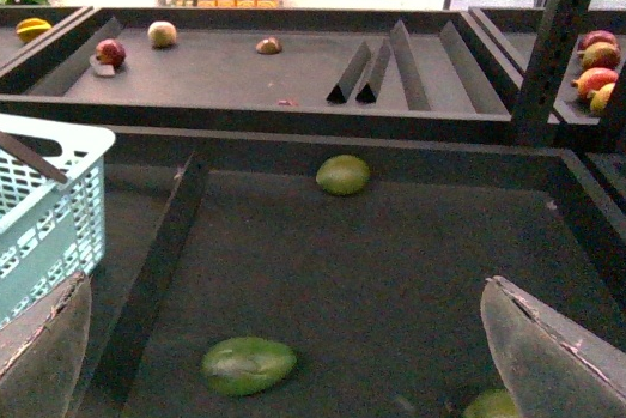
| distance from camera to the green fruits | 498 millimeters. |
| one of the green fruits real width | 62 millimeters. |
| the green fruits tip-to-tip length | 96 millimeters. |
